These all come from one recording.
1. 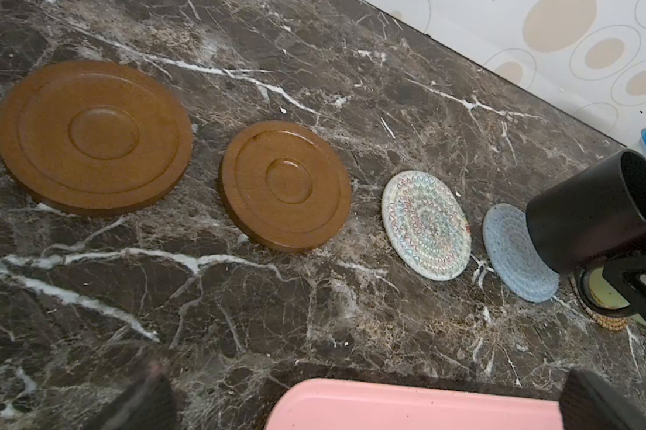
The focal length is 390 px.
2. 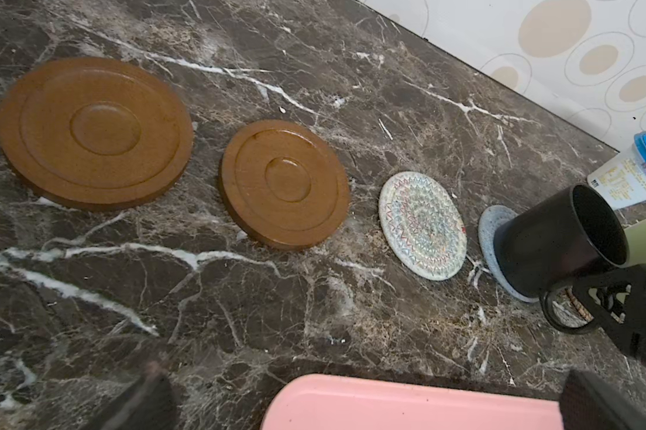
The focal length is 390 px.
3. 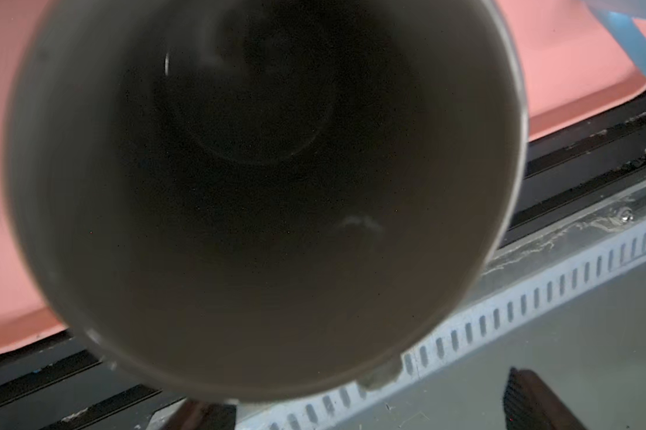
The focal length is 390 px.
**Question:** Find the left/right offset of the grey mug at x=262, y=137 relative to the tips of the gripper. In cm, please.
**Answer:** 4.4 centimeters to the left.

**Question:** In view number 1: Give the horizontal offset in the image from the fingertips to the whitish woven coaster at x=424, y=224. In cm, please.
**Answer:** 5.5 centimeters to the right.

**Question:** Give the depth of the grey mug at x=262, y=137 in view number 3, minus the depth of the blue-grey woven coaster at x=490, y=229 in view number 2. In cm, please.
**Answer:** -27.1 centimeters.

